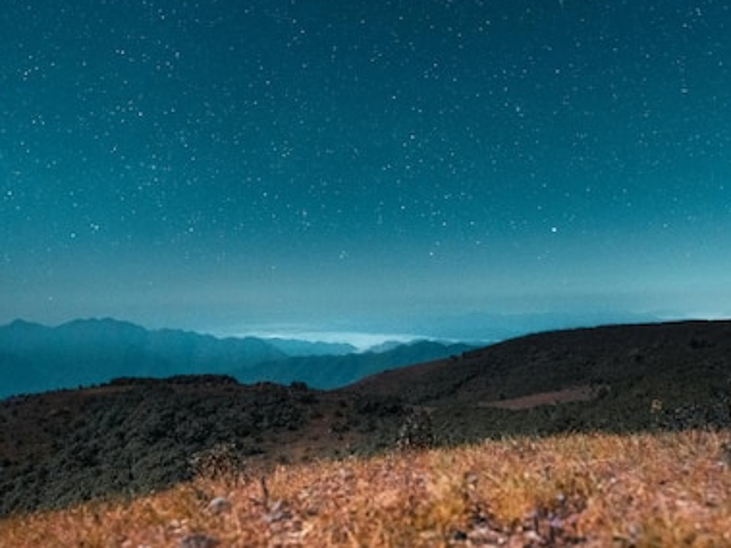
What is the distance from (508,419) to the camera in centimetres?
2858

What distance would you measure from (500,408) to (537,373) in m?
16.1

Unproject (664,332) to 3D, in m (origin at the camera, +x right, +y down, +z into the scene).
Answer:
(30.96, 6.23, 54.25)

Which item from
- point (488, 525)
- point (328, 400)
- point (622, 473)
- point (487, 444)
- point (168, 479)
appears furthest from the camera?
point (328, 400)

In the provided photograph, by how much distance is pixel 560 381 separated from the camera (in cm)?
4547

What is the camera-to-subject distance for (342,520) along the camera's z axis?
7.22 meters

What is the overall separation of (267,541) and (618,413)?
2135 centimetres

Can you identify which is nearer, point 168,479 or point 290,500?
point 290,500

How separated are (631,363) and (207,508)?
143ft

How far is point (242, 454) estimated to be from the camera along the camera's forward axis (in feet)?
78.1

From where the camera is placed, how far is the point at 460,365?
6244 cm

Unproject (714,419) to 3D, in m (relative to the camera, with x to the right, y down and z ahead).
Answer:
(10.04, 4.23, 14.97)

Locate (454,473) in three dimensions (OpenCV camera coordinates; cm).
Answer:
(141, 308, 863)

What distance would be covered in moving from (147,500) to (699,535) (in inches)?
336

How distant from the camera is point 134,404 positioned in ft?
118

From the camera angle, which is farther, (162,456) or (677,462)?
(162,456)

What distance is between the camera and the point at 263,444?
26.2m

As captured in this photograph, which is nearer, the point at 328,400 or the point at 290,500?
the point at 290,500

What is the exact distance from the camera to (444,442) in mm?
15429

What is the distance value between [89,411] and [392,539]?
35309mm

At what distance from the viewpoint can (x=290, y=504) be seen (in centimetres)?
852

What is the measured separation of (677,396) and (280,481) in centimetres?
2291

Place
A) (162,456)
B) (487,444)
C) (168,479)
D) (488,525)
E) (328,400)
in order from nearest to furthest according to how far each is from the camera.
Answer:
1. (488,525)
2. (487,444)
3. (168,479)
4. (162,456)
5. (328,400)
